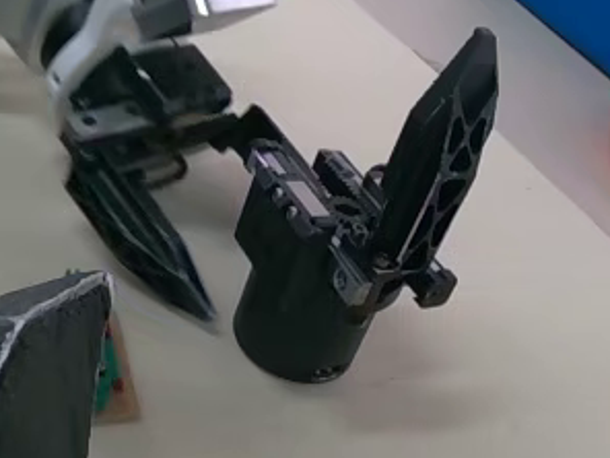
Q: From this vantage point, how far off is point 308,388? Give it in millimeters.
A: 281 mm.
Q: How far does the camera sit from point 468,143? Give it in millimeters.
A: 232 mm.
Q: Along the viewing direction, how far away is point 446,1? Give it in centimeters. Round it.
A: 71 cm.
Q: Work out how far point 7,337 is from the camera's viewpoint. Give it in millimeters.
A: 76 mm.
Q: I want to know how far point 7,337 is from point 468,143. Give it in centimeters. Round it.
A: 18 cm.
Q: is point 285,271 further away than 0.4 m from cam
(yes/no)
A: No.
